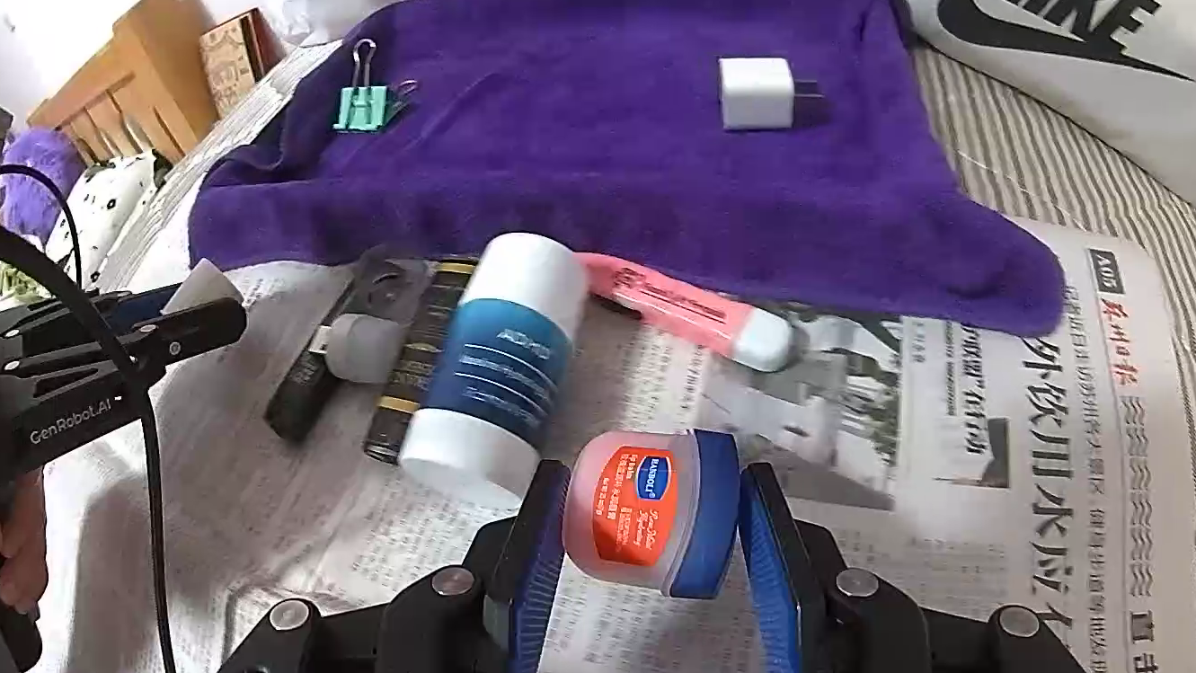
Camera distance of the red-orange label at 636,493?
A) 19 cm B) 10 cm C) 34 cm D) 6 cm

B

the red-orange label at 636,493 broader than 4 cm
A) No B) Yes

A

